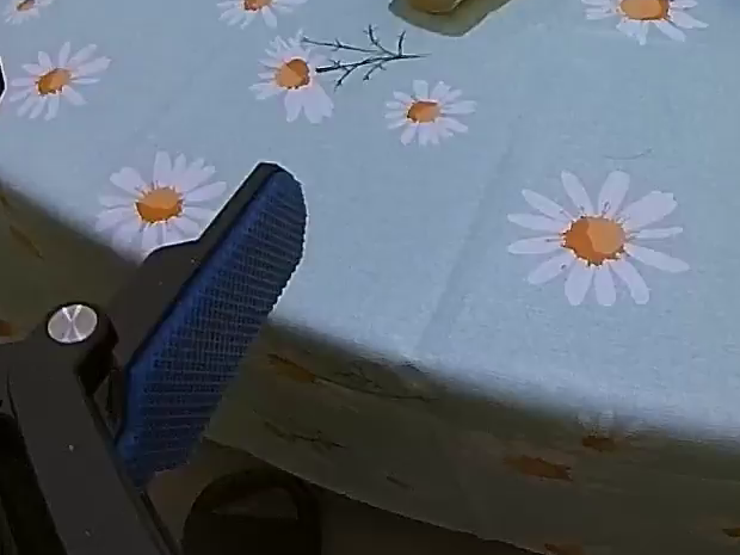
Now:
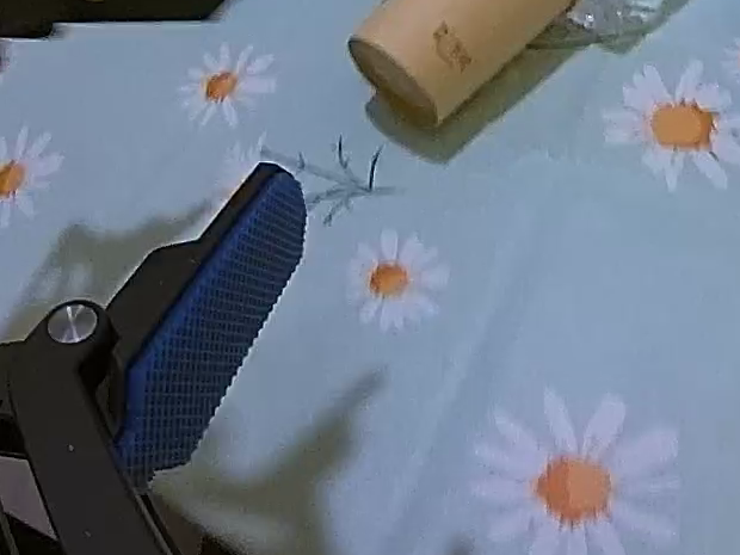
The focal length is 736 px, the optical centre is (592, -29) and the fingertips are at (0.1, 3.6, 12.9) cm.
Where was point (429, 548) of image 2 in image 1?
[478, 299]
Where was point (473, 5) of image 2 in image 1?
out of view
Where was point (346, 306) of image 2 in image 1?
[388, 132]
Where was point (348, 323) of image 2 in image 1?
[391, 144]
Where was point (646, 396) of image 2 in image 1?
[643, 175]
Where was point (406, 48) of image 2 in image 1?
out of view
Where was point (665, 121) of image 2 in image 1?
[631, 4]
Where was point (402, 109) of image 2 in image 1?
[422, 3]
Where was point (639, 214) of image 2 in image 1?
[619, 61]
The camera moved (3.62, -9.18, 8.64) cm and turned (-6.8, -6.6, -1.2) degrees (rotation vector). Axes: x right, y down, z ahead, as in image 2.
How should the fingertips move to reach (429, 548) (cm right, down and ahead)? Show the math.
In image 1: (478, 299)
Lens distortion: too large to triangulate
Depth: about 17.0 cm
Right of the camera: about -5.0 cm
Down from the camera: about 17.7 cm
Offset = (right, down, depth) - fingertips = (-5.0, 17.7, 17.0) - (0.1, 3.6, 12.9) = (-5.1, 14.1, 4.1) cm
If I closed now, would that point be between the fingertips? no
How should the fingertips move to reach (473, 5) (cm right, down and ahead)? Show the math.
In image 1: out of view, so can't triangulate
Depth: about 29.2 cm
Right of the camera = (x - centre x) * depth / focal length = (473 - 592) * 29.2 / 736 = -4.7 cm
Down from the camera = (y - centre y) * depth / focal length = (5 - (-29)) * 29.2 / 736 = 1.3 cm
Offset = (right, down, depth) - fingertips = (-4.7, 1.3, 29.2) - (0.1, 3.6, 12.9) = (-4.8, -2.3, 16.3) cm
If I closed now, would that point be between the fingertips? no
